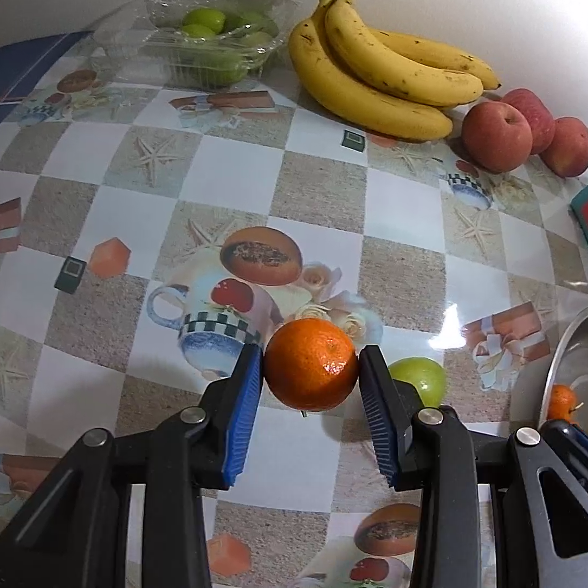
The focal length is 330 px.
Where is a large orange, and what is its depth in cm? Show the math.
Location: (311, 366)
Edges: (310, 318), (310, 411)
Span in the image = 411 - 318 = 93 px
True span ≈ 3.4 cm
Distance from the camera = focal length × true span / span in the image = 330 × 3.4 / 93 = 12.1 cm
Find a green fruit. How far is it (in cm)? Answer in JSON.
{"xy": [423, 374], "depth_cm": 16.9}
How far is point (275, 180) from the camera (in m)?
0.24
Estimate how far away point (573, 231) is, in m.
0.29
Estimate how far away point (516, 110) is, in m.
0.26
